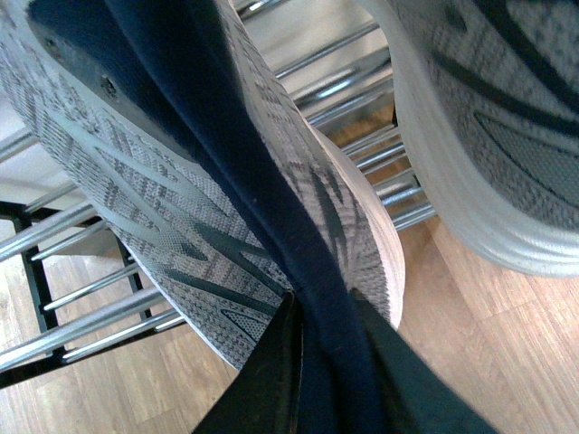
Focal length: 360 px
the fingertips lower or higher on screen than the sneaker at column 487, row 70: lower
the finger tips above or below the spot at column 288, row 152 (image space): below
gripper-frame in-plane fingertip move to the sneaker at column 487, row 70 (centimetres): 4.4 right / 5.7 up
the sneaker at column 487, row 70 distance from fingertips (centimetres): 7.6
